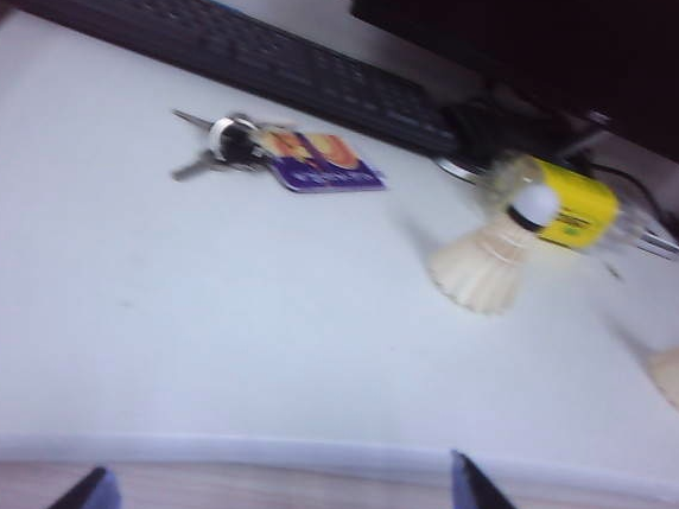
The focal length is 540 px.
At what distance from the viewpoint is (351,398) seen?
25.3cm

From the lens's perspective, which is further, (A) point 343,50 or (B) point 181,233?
(A) point 343,50

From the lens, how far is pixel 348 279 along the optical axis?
320 mm

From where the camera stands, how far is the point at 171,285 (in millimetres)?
255

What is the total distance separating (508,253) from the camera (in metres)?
0.34

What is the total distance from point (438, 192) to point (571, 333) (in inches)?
6.33

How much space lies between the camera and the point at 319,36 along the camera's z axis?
0.56m

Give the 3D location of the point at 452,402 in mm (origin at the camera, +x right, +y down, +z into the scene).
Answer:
(59, 78, 282)

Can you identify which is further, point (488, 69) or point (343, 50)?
point (343, 50)

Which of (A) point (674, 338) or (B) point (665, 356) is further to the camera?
(A) point (674, 338)

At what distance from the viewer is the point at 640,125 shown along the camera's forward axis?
1.830 feet

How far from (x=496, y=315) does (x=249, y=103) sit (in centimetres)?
25.1

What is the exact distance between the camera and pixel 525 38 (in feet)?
1.60

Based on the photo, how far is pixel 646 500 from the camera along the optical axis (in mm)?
322

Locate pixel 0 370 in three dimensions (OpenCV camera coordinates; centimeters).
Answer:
(-12.0, 4.1, 18.9)

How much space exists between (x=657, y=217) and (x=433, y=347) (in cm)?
54.8

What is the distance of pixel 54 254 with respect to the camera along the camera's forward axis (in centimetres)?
23.8

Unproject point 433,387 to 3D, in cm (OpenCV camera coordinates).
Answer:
(5.0, 7.0, 28.4)

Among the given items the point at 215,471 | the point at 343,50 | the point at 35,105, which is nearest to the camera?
the point at 215,471

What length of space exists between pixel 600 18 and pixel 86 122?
1.426ft

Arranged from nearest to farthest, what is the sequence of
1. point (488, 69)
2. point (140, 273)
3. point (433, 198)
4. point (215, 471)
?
point (215, 471) → point (140, 273) → point (433, 198) → point (488, 69)

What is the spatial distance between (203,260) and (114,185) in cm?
6.6

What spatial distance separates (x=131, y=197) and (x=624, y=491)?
0.32 meters
